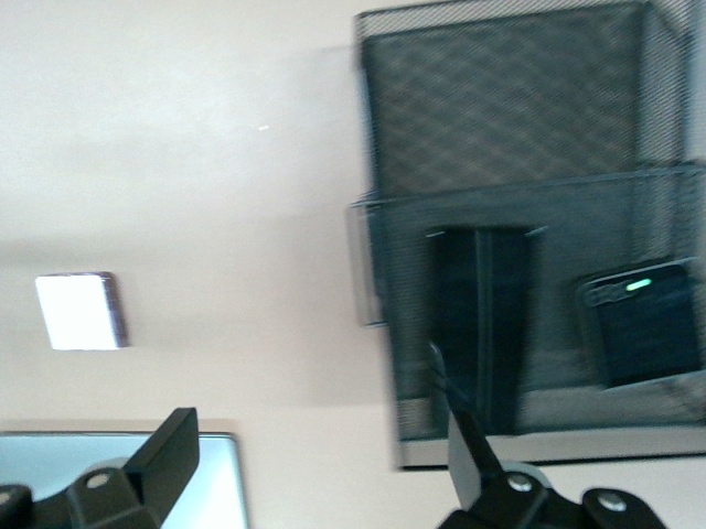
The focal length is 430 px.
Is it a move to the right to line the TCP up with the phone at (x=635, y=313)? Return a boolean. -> true
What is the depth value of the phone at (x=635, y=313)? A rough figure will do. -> about 29 cm
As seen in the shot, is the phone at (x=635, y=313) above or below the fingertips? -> above
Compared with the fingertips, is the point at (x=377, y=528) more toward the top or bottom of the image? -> bottom
